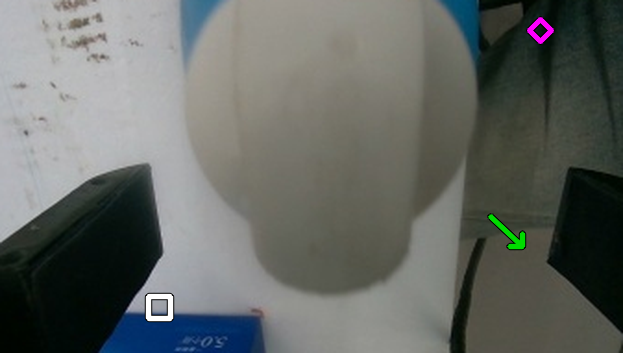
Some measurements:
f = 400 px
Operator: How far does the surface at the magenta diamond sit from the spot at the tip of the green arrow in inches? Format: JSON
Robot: {"result_in": 28.3}
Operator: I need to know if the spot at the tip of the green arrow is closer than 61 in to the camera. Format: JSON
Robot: {"result": true}
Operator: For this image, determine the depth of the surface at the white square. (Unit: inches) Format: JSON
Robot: {"result_in": 12.4}
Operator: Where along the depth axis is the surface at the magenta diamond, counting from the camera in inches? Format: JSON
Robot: {"result_in": 14.1}
